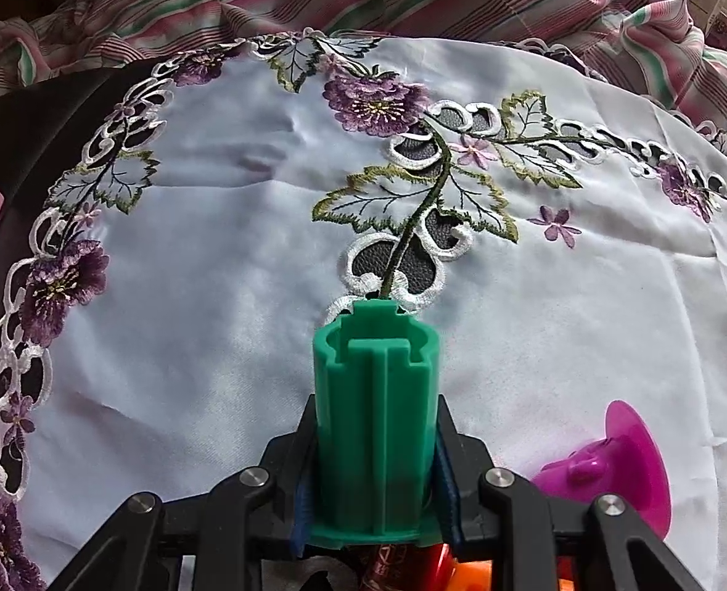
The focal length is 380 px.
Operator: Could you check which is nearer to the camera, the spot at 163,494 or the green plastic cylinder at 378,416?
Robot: The green plastic cylinder at 378,416.
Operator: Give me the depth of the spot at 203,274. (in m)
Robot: 0.150 m.
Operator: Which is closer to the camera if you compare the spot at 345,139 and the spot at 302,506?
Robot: The spot at 302,506.
